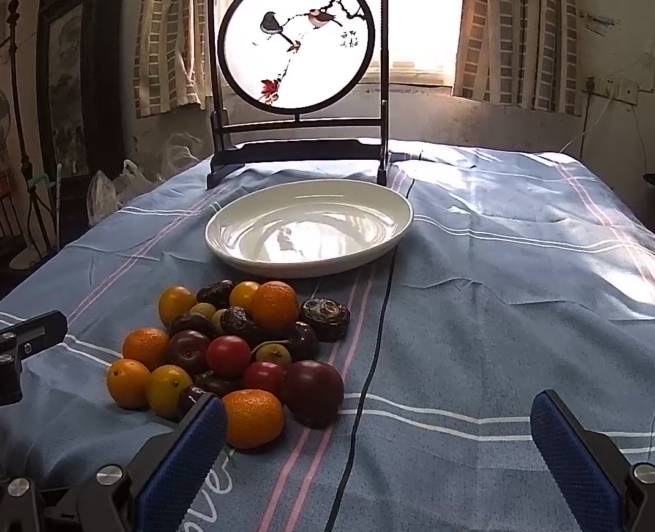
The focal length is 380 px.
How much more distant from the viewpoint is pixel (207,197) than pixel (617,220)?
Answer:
8.1 in
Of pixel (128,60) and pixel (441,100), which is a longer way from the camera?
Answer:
pixel (128,60)
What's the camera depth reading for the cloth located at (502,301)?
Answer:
12.5 in
